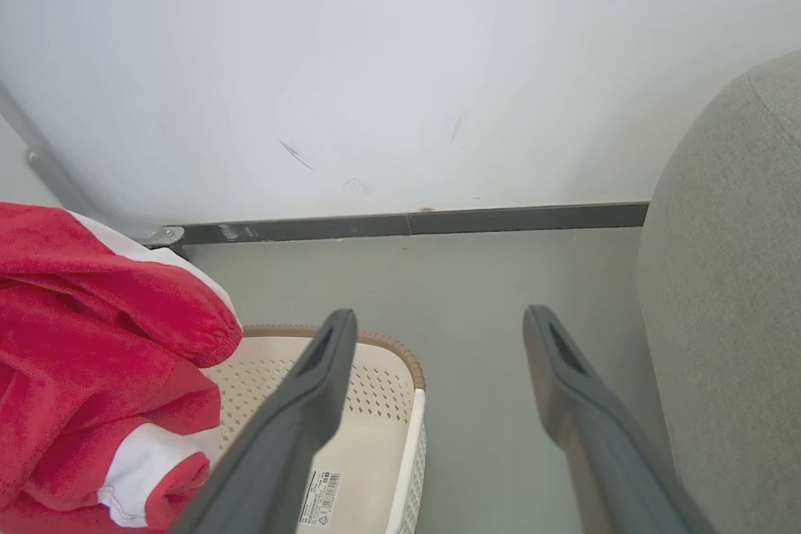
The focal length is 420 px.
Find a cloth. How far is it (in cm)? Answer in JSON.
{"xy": [50, 325], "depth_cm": 21.5}
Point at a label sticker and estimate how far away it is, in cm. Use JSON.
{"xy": [316, 513], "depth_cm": 44.4}
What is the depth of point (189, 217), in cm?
78.9
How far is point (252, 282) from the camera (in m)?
0.734
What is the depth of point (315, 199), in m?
0.711
